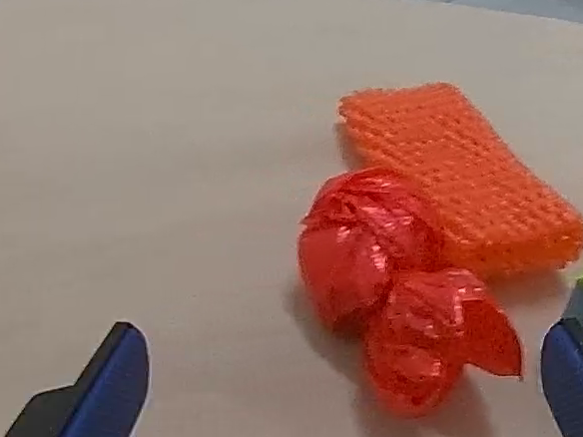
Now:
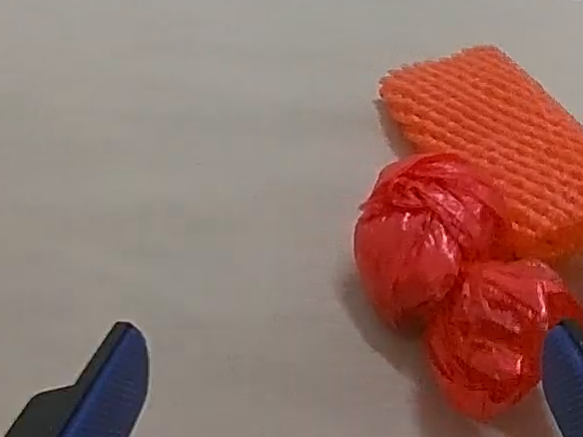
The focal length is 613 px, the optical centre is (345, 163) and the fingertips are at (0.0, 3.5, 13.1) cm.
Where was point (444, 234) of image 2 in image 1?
[375, 246]
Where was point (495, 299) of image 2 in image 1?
[416, 307]
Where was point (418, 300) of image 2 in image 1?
[351, 308]
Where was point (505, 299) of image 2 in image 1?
[425, 307]
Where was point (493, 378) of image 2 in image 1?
[413, 382]
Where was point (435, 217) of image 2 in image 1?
[367, 229]
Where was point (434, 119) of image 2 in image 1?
[387, 138]
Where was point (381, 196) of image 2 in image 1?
[320, 210]
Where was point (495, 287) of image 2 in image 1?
[416, 296]
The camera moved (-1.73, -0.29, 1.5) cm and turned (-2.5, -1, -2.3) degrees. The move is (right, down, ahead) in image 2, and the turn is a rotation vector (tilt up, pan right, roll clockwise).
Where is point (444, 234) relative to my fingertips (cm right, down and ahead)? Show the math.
Match in image 1: (375, 246)
Lens distortion: small
Corrected for the turn = (375, 246) rotated by (2.5, 1, 2.3) degrees = (383, 220)
Shift in x = 383 − 444 = -61 px
Pixels from centre = 383 − 345 = 38 px
Depth = (focal length × move right − pixels from centre × move ahead) / shift = (613 × (-1.73) − 38 × 1.5) / (-61) = (-1060.49 − 57) / (-61) = -1117.49 / (-61) = 18.3 cm
Right of the camera = (x − centre x) × depth / focal length = (444 − 345) × 18.3 / 613 = 3.0 cm
Down from the camera = (y − centre y) × depth / focal length = (234 − 163) × 18.3 / 613 = 2.1 cm
Offset = (right, down, depth) − fingertips = (3.0, 2.1, 18.3) − (0.0, 3.5, 13.1) = (3.0, -1.4, 5.2) cm
Is that point where the fingertips would close? no
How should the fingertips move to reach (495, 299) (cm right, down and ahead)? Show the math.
Match in image 1: (416, 307)
Lens distortion: small
Corrected for the turn = (416, 307) rotated by (2.5, 1, 2.3) degrees = (421, 282)
Shift in x = 421 − 495 = -74 px
Pixels from centre = 421 − 345 = 76 px
Depth = (focal length × move right − pixels from centre × move ahead) / shift = (613 × (-1.73) − 76 × 1.5) / (-74) = (-1060.49 − 114) / (-74) = -1174.49 / (-74) = 15.9 cm
Right of the camera ≈ 4.0 cm
Down from the camera ≈ 3.6 cm
Offset = (right, down, depth) − fingertips = (4.0, 3.6, 15.9) − (0.0, 3.5, 13.1) = (4.0, 0.1, 2.8) cm
Is that point where the fingertips would close? no
